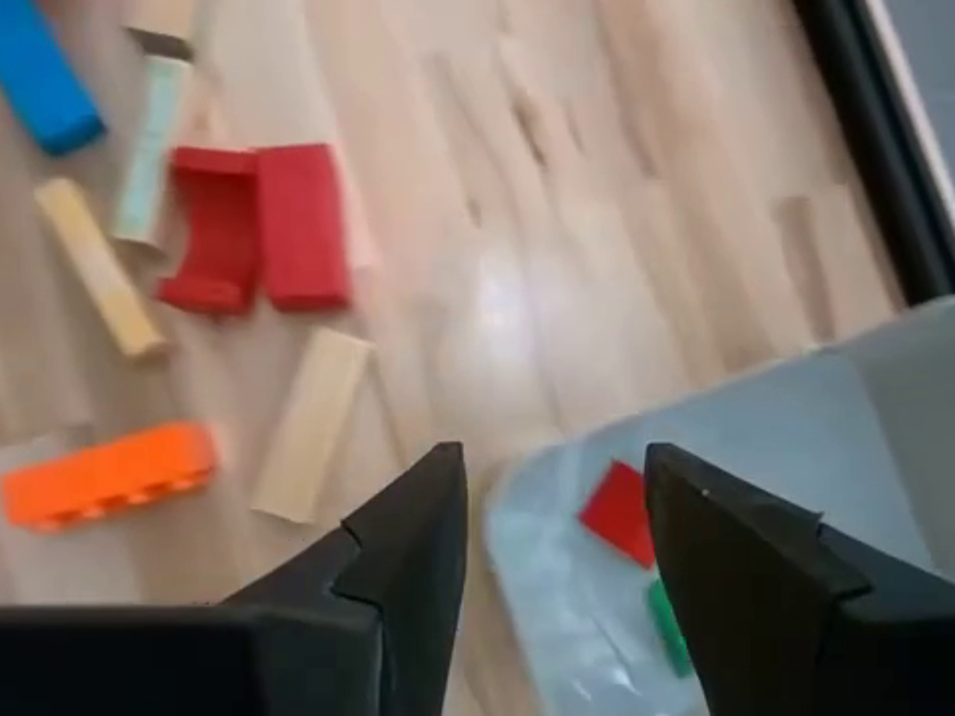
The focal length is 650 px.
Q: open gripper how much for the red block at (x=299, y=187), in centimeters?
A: roughly 3.2 centimeters
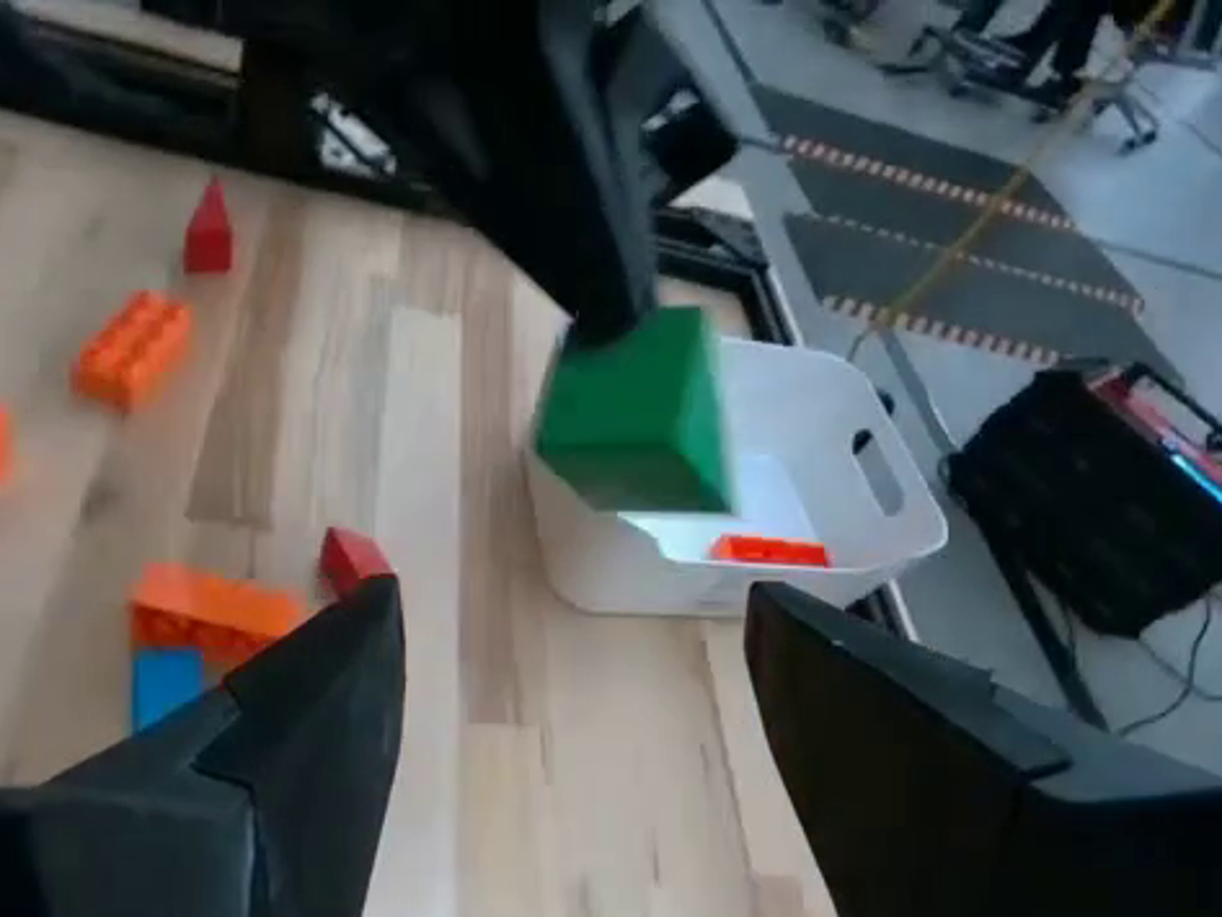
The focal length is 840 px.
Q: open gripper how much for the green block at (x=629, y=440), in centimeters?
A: roughly 3.3 centimeters
